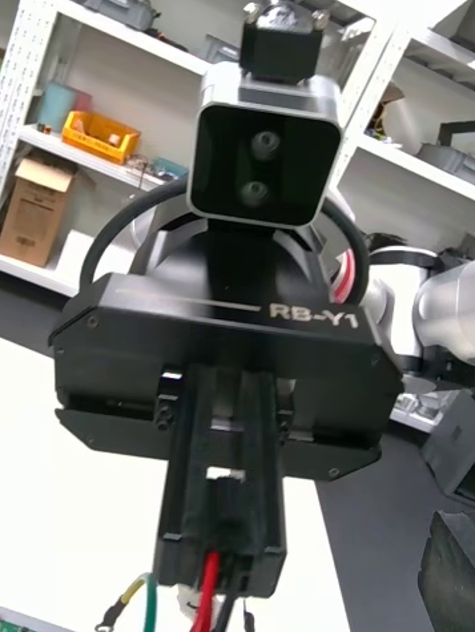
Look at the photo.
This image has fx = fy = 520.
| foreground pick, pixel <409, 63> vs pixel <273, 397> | Pixel <273, 397>. |
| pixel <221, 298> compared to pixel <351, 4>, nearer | Pixel <221, 298>. |
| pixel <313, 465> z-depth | 19 cm. |
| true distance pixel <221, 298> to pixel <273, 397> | 4 cm. |
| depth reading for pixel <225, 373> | 17 cm. |
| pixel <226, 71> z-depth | 15 cm. |
